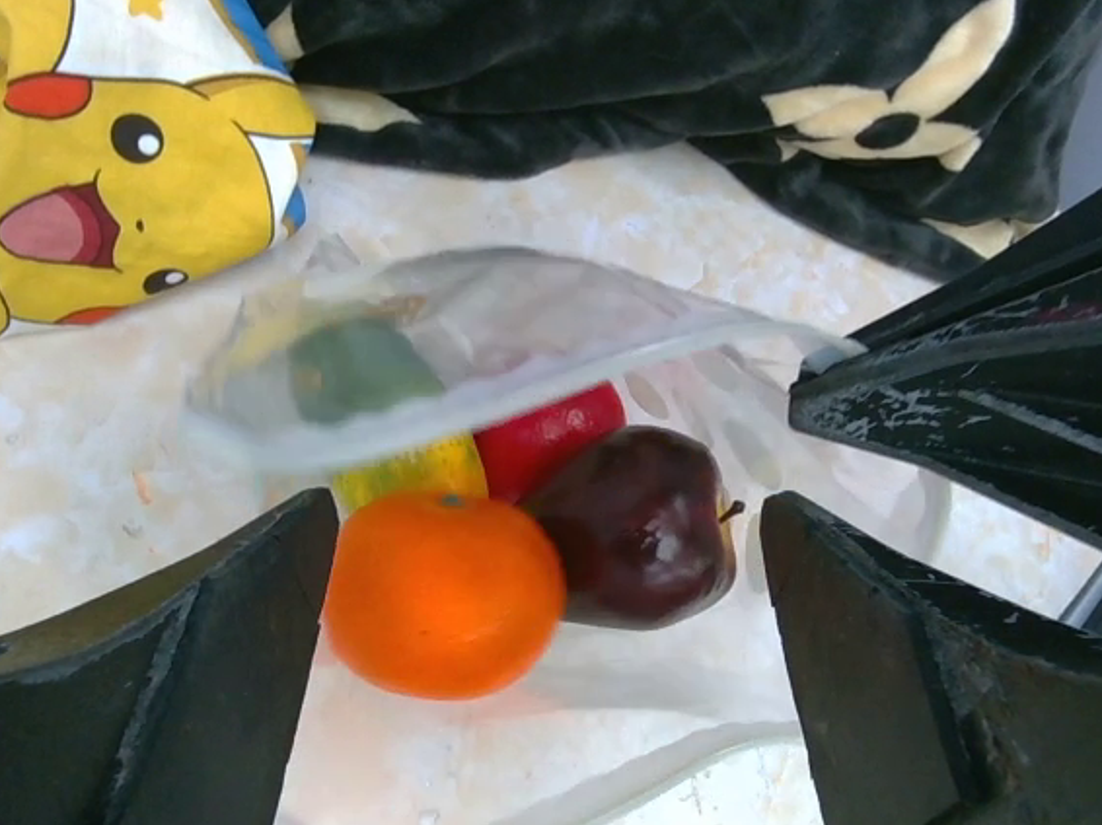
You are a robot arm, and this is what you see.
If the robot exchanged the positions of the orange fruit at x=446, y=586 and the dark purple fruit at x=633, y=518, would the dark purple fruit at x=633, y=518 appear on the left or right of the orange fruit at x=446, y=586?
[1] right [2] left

[2]

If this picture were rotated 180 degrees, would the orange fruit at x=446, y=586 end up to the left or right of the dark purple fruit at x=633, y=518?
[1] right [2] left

[1]

